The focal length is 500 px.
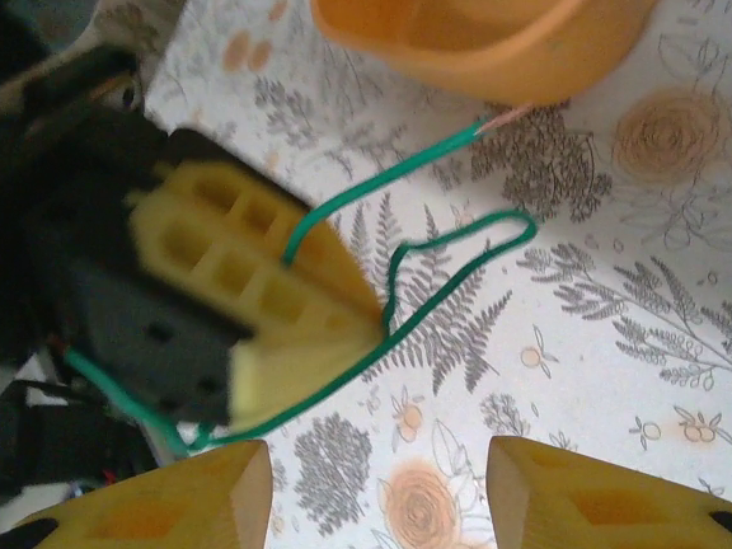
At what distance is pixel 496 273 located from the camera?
22.9 centimetres

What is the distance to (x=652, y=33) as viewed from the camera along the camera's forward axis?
203 millimetres

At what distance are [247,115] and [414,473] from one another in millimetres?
298

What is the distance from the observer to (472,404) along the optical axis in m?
0.224

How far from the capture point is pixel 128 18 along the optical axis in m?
0.561

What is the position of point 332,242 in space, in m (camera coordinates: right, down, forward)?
(-0.009, -0.008, 0.130)

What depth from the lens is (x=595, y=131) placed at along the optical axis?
0.211m

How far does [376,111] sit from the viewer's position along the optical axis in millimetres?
300

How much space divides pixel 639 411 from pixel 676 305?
0.135 feet

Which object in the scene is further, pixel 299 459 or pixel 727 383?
pixel 299 459

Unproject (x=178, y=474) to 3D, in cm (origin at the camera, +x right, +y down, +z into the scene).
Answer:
(-2.9, 3.1, 7.6)

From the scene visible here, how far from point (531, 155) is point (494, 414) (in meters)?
0.119

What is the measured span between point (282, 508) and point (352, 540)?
55 millimetres

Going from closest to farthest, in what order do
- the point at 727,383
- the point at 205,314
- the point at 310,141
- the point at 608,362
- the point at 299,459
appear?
the point at 205,314 → the point at 727,383 → the point at 608,362 → the point at 299,459 → the point at 310,141

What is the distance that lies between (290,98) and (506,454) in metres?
0.332

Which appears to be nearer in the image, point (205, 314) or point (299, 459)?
point (205, 314)

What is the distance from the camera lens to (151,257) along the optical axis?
0.319ft

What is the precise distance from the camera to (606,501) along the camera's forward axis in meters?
0.071

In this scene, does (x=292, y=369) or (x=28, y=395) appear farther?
(x=28, y=395)

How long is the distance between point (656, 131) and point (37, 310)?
21.7 centimetres

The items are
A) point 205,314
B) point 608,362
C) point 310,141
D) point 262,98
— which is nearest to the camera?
point 205,314

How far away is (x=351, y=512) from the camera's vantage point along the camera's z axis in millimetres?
256

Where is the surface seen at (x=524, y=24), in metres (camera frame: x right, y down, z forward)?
(0.078, -0.122, 0.240)
